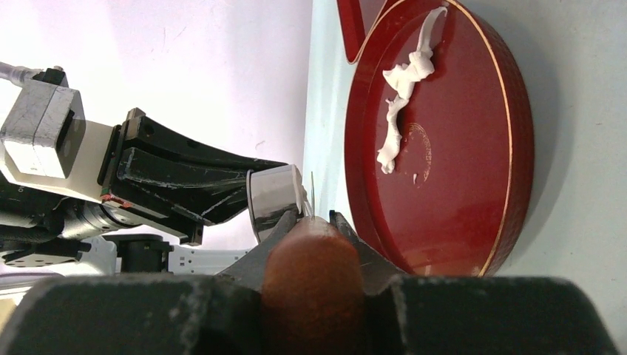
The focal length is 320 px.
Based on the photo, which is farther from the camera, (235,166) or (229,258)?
(229,258)

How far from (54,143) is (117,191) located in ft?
0.156

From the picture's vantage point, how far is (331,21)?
0.596m

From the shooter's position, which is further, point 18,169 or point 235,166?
point 235,166

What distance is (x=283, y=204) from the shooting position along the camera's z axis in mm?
223

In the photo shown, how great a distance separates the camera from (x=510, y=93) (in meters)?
0.193

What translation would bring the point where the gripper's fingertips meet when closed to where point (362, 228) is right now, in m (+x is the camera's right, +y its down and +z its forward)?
(0.065, 0.051, 0.293)

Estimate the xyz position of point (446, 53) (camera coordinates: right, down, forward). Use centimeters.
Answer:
(11.4, -11.0, 27.7)

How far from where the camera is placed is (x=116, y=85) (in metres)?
0.749

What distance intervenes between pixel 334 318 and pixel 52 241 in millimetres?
321

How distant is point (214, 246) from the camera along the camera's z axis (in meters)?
1.038

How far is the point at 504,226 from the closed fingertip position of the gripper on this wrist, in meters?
0.129

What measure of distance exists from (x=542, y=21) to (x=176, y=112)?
0.795 meters

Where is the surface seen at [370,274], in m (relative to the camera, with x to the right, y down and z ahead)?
(0.013, 0.023, 0.076)

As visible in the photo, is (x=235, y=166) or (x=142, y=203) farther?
(x=235, y=166)

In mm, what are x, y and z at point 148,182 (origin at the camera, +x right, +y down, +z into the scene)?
(-113, 2, 212)

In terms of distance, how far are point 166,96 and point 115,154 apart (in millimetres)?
647

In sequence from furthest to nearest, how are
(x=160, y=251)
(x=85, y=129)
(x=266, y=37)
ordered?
1. (x=266, y=37)
2. (x=160, y=251)
3. (x=85, y=129)

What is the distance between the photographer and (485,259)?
0.243 meters

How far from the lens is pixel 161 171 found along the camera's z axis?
219mm

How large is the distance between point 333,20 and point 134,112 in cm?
45.8

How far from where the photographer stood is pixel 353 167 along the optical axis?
47.1 cm

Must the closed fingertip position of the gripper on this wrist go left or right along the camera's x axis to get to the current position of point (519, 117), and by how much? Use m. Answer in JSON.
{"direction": "right", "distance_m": 0.126}

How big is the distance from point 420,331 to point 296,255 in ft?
0.117

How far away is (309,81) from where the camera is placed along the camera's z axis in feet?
2.532

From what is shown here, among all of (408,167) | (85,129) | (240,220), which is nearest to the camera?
(85,129)

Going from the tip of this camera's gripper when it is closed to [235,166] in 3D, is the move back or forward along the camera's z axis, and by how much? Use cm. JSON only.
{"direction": "forward", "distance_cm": 9.9}
